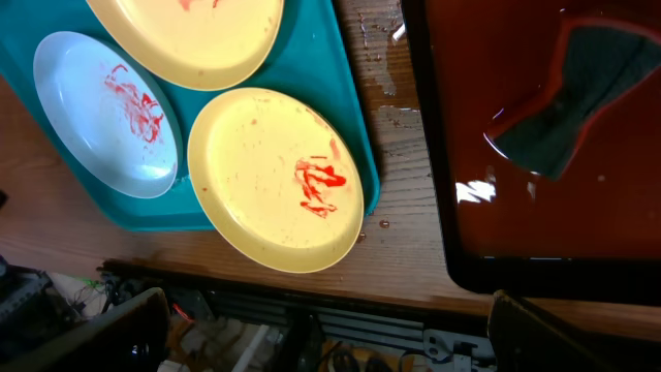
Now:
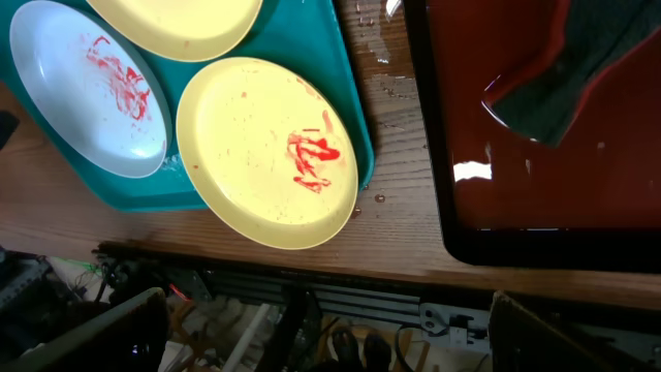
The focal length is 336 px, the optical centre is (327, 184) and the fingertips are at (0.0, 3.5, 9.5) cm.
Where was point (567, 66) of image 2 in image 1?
[565, 105]
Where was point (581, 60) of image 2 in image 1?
[579, 100]
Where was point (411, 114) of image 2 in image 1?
[416, 144]
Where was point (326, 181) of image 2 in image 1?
[332, 206]
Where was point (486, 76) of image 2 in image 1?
[489, 110]
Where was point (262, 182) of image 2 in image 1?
[269, 206]
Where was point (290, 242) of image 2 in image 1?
[295, 265]
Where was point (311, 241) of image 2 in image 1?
[316, 264]
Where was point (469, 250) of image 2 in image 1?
[472, 276]
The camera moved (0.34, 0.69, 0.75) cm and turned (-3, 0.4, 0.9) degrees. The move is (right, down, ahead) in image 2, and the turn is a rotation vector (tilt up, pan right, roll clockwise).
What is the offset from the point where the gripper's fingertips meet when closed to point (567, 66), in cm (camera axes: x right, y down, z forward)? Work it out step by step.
In image 1: (565, 105)
Lens distortion: small
Corrected for the turn = (565, 105) rotated by (3, -0.4, -0.9) degrees = (563, 83)
Disparity in y = 83 - 66 = 17 px
Pixels from centre = 83 - 184 = -101 px
Depth = (focal length · move down - pixels from centre · move ahead) / disparity = (336 · 0.69 - (-101) · 0.75) / 17 = (231.84 - (-75.75)) / 17 = 307.59 / 17 = 18.1 cm
Right of the camera ≈ 13.1 cm
Down from the camera ≈ -6.4 cm
From the fingertips = (right, down, depth) - fingertips = (13.1, -6.4, 18.1) - (0.0, 3.5, 9.5) = (13.1, -9.9, 8.6) cm
Between the fingers? no
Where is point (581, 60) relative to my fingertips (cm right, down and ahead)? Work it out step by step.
In image 1: (579, 100)
Lens distortion: small
Corrected for the turn = (579, 100) rotated by (3, -0.4, -0.9) degrees = (578, 78)
Disparity in y = 78 - 60 = 18 px
Pixels from centre = 78 - 184 = -106 px
Depth = (focal length · move down - pixels from centre · move ahead) / disparity = (336 · 0.69 - (-106) · 0.75) / 18 = (231.84 - (-79.5)) / 18 = 311.34 / 18 = 17.3 cm
Right of the camera ≈ 13.3 cm
Down from the camera ≈ -6.5 cm
From the fingertips = (right, down, depth) - fingertips = (13.3, -6.5, 17.3) - (0.0, 3.5, 9.5) = (13.3, -10.0, 7.8) cm
Between the fingers? no
